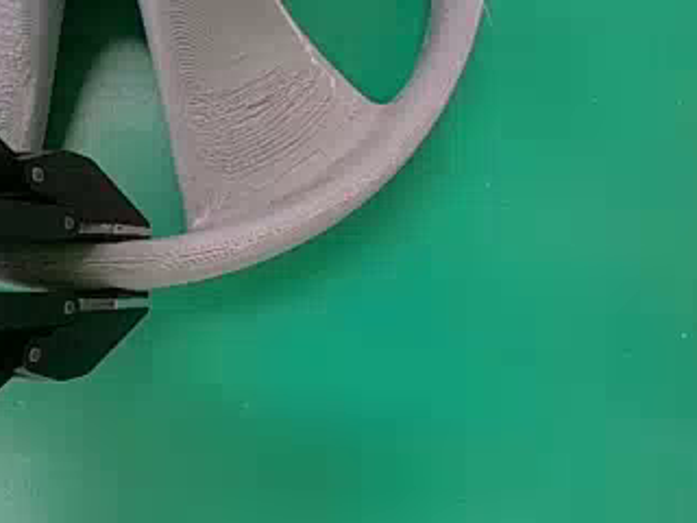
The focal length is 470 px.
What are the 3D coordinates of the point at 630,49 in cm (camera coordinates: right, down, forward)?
(18.4, -13.9, 31.0)

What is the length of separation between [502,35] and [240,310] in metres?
0.22

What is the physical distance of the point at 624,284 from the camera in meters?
0.30

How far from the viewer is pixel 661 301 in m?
0.32

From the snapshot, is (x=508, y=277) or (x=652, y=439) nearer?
(x=508, y=277)

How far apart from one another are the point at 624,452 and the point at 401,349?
0.557 feet

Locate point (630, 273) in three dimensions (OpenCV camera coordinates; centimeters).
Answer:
(18.2, 0.8, 30.7)

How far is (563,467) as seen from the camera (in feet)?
0.96

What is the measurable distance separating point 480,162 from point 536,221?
0.05 meters

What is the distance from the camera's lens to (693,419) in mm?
326

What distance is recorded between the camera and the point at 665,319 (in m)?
0.32

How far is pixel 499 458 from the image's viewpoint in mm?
286

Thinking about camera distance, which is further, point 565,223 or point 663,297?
point 663,297

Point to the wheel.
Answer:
[255, 240]

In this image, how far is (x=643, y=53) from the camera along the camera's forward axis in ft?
1.03

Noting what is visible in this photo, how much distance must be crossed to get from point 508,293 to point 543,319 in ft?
0.10

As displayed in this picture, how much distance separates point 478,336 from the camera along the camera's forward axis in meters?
0.28

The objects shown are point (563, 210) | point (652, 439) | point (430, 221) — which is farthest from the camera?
point (652, 439)
